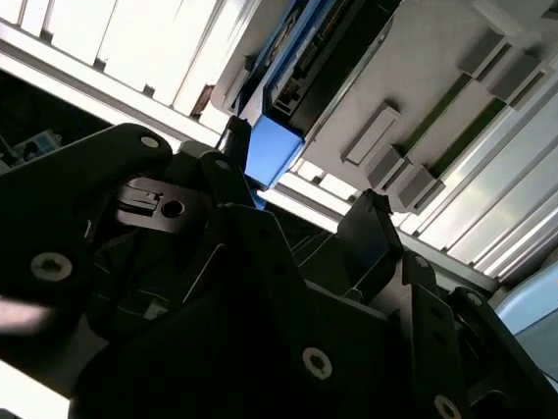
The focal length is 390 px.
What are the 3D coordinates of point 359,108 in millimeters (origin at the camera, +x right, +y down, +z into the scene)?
(63, -80, 305)

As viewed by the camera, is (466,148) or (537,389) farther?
(466,148)

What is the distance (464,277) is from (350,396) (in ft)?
1.321

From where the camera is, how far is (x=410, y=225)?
380mm

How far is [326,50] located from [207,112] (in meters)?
0.186

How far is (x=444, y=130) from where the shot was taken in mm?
318

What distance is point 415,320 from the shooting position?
8.6 centimetres

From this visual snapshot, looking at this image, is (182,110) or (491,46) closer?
(491,46)

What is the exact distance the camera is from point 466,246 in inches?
15.62

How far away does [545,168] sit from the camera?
351mm

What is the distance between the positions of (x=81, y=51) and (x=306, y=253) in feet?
4.154

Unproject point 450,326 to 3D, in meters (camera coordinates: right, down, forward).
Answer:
(0.040, 0.027, 0.090)

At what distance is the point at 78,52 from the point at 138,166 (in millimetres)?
248

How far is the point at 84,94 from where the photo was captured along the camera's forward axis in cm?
29.9

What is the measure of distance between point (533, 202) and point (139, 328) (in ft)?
1.335

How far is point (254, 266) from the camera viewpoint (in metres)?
0.077

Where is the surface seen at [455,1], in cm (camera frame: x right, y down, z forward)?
(12.4, -14.6, 26.9)

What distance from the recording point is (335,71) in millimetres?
147

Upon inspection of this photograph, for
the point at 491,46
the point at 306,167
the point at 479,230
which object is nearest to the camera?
the point at 491,46

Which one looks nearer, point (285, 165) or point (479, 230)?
point (285, 165)

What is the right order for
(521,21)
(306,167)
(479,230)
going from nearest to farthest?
1. (521,21)
2. (306,167)
3. (479,230)

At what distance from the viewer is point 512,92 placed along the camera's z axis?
28.4 cm

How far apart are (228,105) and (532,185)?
287mm
